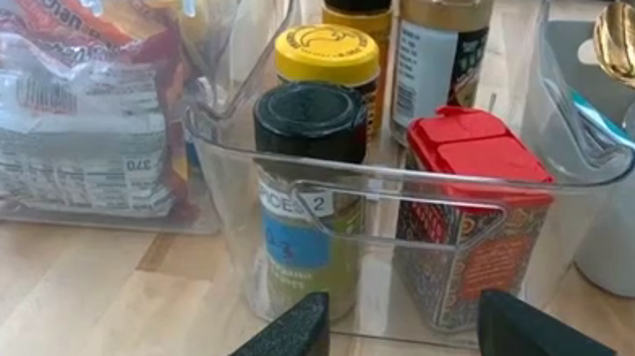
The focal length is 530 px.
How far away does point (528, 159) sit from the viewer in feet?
0.715

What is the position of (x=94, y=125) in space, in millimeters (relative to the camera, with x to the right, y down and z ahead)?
(-106, -25, 262)

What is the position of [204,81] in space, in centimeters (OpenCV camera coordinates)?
(-5.2, -4.4, 25.3)

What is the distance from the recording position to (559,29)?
367mm

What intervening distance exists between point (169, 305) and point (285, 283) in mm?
68

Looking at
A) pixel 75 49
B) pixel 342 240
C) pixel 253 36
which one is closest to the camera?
pixel 342 240

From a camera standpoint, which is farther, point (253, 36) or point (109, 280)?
point (253, 36)

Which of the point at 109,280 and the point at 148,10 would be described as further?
the point at 109,280

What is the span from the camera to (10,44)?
24.0cm

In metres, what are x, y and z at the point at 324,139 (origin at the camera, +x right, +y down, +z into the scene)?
(0.003, -0.014, 0.194)

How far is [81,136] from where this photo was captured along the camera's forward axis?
267mm

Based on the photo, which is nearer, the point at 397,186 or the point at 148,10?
the point at 397,186

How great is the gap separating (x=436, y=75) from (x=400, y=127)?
48 millimetres

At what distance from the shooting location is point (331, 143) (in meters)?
0.196

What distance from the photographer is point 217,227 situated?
0.297 metres

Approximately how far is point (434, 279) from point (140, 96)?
15.7 cm

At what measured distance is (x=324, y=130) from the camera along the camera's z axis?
195 millimetres

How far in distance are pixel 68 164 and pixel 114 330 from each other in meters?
0.089

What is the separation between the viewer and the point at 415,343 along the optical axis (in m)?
0.238

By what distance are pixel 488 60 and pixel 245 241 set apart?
34.3cm

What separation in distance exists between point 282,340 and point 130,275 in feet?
0.715

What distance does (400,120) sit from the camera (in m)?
0.362

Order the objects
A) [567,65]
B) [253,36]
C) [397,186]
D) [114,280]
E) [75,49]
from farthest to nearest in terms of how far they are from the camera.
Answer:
[567,65] > [253,36] > [114,280] > [75,49] > [397,186]
